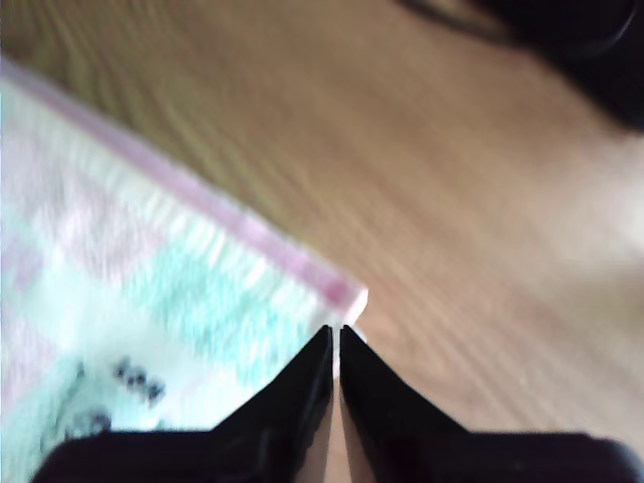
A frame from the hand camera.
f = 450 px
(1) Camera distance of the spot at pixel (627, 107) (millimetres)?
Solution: 219 mm
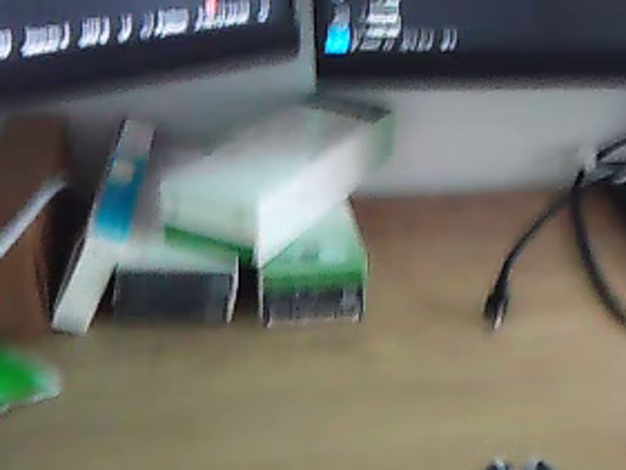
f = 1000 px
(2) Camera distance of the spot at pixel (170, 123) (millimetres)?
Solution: 593 mm
